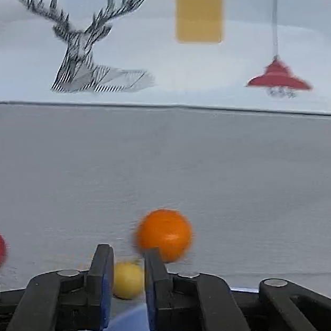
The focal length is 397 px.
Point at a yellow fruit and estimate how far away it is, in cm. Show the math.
Position in the image: (128, 279)
Edges: (128, 260), (128, 300)
Span in pixels = 300 − 260 = 40 px
Physical span ≈ 2.6 cm
Distance from the camera = focal length × physical span ÷ span in pixels = 397 × 2.6 ÷ 40 = 25.8 cm
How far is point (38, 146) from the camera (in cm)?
38.4
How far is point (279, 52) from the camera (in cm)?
46.7
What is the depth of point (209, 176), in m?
0.337
